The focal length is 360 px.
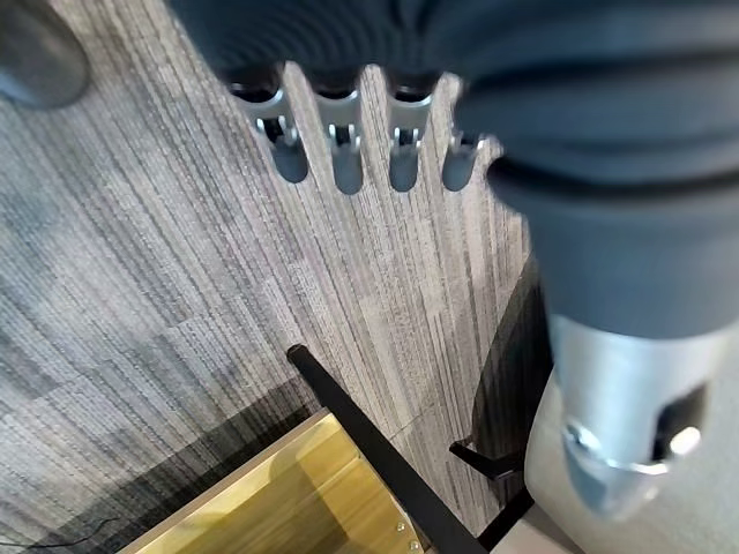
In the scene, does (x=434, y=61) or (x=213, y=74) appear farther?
(x=213, y=74)

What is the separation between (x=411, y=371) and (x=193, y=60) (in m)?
0.54

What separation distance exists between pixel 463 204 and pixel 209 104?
0.41 meters

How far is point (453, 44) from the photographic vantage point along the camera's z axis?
59 mm

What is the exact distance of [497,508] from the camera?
1.07 metres

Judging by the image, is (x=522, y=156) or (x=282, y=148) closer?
(x=522, y=156)

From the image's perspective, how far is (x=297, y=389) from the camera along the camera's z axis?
1.685 feet

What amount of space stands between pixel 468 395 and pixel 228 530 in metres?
0.55

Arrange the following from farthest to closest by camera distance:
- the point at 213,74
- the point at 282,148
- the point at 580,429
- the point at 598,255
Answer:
1. the point at 213,74
2. the point at 282,148
3. the point at 580,429
4. the point at 598,255

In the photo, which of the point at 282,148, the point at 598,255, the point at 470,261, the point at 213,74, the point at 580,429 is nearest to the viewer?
the point at 598,255

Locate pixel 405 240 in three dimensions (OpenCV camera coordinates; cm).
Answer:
(4.6, -8.9, 56.4)

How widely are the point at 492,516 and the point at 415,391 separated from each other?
2.169ft

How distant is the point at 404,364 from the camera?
2.109 feet

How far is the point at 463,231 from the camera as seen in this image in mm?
636

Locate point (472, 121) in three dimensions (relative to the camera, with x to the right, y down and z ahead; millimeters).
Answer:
(18, -32, 66)

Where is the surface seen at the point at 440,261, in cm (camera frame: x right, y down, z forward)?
(11.1, -6.2, 62.3)

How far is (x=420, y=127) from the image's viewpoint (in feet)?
0.47

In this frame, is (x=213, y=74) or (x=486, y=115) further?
(x=213, y=74)

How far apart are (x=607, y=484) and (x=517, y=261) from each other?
718mm

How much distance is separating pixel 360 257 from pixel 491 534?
97.7cm

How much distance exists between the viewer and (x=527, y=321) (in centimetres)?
85.7

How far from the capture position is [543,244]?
0.226ft

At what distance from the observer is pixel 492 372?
2.710 ft
